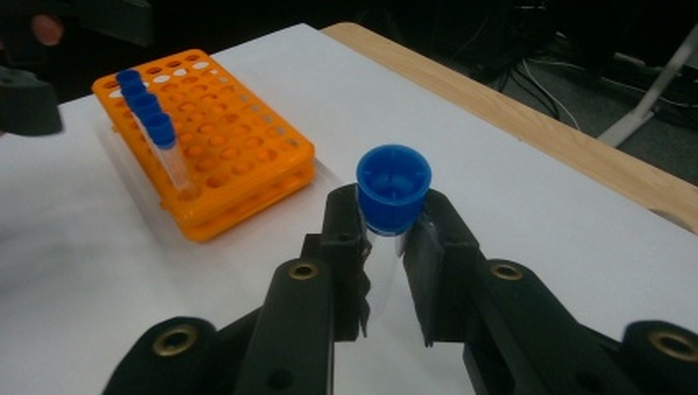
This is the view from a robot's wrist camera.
Along whichever side is longest, how long is the blue cap at pixel column 394, row 170?

Roughly 21 mm.

Any idea how wide the blue cap at pixel column 394, row 170 is?

Roughly 15 mm.

